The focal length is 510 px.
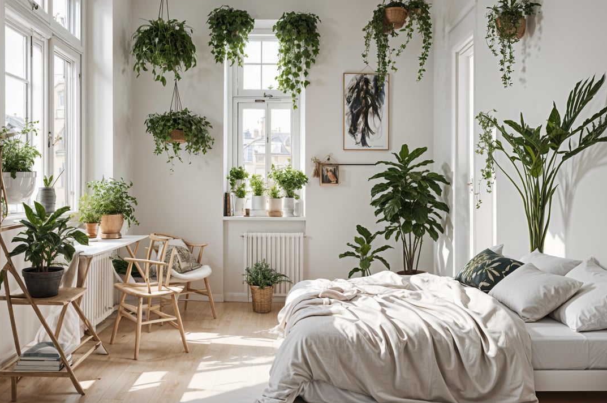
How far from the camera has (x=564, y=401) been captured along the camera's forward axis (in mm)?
2594

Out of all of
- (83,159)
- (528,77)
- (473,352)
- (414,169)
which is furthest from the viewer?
(414,169)

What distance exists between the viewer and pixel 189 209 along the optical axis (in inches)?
209

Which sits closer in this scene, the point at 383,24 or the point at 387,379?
the point at 387,379

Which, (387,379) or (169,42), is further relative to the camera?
(169,42)

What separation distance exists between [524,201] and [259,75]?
10.9ft

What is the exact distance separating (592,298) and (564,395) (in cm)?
55

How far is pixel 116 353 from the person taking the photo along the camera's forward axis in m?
3.65

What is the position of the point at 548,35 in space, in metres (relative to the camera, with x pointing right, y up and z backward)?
(1.53, 1.04, -3.18)

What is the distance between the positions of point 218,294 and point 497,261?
3015 mm

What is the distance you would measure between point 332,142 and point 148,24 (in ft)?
7.51

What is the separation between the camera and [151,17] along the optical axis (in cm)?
528

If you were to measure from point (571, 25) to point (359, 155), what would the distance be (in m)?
2.60

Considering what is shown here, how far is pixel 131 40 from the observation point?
517 centimetres

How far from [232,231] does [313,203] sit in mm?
902

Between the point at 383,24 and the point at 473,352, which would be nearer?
the point at 473,352

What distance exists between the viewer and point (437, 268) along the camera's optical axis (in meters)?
5.26

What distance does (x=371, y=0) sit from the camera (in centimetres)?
528

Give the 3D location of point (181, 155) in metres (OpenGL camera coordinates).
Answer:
(-1.28, 0.48, -5.29)

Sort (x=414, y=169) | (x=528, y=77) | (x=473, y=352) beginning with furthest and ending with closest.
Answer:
(x=414, y=169)
(x=528, y=77)
(x=473, y=352)

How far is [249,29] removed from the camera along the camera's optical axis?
201 inches

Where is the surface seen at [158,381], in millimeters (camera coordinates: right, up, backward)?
(-894, -1105, -3115)

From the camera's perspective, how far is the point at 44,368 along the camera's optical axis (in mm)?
2802
